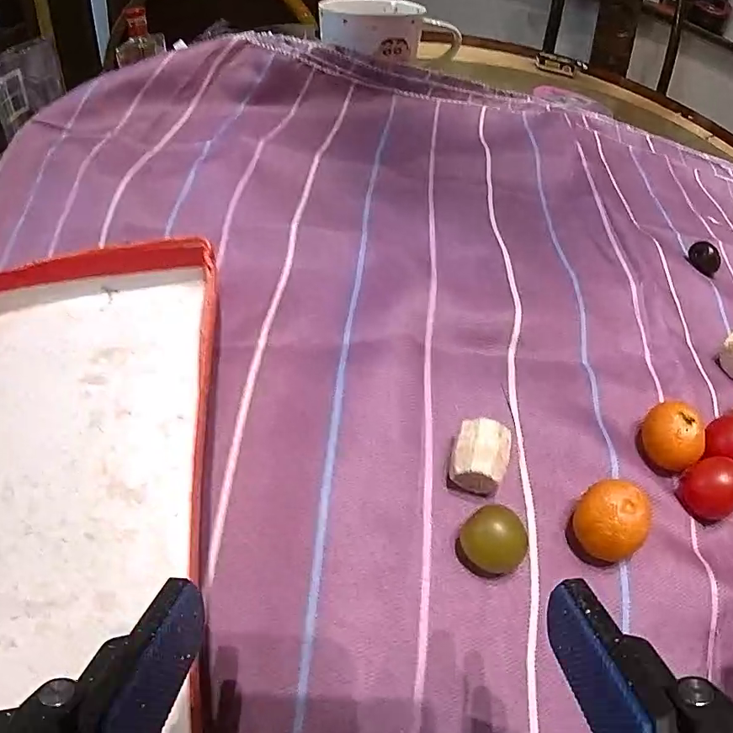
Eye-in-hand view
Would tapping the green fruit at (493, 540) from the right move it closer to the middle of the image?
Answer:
yes
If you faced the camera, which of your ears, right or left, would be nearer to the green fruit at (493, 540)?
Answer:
left
